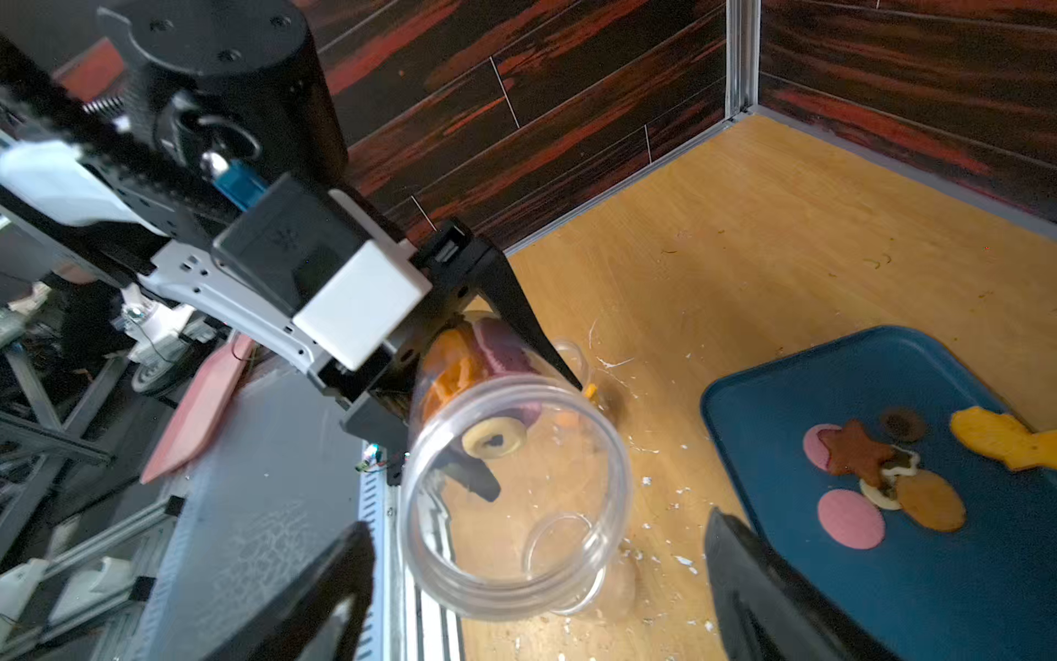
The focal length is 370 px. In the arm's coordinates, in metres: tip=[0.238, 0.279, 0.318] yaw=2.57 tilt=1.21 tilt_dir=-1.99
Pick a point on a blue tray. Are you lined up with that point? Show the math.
Blue tray: at (955, 595)
Spot straight below the gripper: (545, 544)
Gap right in the picture ≈ 0.204 m
Gap up in the picture ≈ 0.019 m, after correcting for the viewing angle (in raw pixels, the point is below the landing spot)
Picture right, in the arm's axes = (cos(yaw), sin(yaw)) = (cos(2.57), sin(2.57)) = (-0.841, 0.541)
Picture up, in the arm's axes = (-sin(yaw), cos(yaw)) = (-0.541, -0.841)
Move = gap right × picture right + gap up × picture up = 0.204 × (-0.841, 0.541) + 0.019 × (-0.541, -0.841) = (-0.182, 0.094) m
Target = tip + move = (0.238, 0.279) + (-0.182, 0.094) = (0.056, 0.373) m
Length of the move = √((-0.182)² + 0.094²) = 0.205 m
Lined up (within 0.02 m)? 0.205 ≥ 0.02, so no
